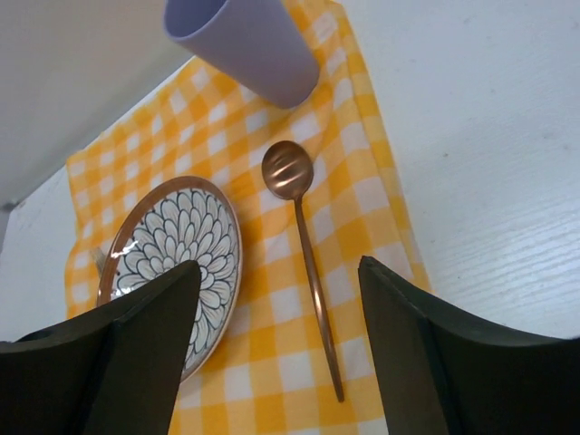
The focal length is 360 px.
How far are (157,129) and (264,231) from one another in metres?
0.261

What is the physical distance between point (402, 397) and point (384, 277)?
36mm

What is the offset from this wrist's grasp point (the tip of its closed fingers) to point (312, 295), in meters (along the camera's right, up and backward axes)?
(0.020, -0.037, -0.119)

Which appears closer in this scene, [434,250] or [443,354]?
[443,354]

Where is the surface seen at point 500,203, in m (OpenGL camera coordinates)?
(0.134, 0.011, -0.227)

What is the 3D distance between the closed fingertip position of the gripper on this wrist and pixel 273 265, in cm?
15.5

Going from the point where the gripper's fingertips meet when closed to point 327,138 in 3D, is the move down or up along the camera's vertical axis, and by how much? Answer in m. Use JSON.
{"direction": "up", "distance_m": 0.088}

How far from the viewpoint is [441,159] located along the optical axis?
0.258 meters

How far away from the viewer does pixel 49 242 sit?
596mm

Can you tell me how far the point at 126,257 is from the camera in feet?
1.310

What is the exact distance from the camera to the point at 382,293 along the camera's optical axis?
112 millimetres

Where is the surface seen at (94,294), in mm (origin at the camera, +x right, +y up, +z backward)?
(-247, -94, -446)

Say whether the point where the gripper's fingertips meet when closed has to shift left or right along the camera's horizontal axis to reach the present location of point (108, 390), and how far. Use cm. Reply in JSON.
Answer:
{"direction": "left", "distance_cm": 3.4}

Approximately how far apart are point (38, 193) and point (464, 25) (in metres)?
0.767

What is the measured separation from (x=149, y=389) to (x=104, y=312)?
0.082ft

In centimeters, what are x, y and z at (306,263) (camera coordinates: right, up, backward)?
(1.2, -3.4, -28.0)

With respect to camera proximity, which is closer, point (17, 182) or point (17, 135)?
point (17, 135)

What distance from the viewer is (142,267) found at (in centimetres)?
39.7

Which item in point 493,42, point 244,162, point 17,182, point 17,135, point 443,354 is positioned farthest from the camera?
point 17,182

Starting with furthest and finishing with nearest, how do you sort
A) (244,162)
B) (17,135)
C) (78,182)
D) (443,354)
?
(17,135) → (78,182) → (244,162) → (443,354)

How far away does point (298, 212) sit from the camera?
303 millimetres

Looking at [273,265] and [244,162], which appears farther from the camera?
[244,162]

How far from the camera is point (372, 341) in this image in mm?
130

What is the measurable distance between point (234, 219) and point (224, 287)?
6.5 cm

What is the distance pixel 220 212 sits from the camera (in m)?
0.339

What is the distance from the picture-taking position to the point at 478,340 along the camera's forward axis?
63mm

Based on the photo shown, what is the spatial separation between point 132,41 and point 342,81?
35.8 centimetres
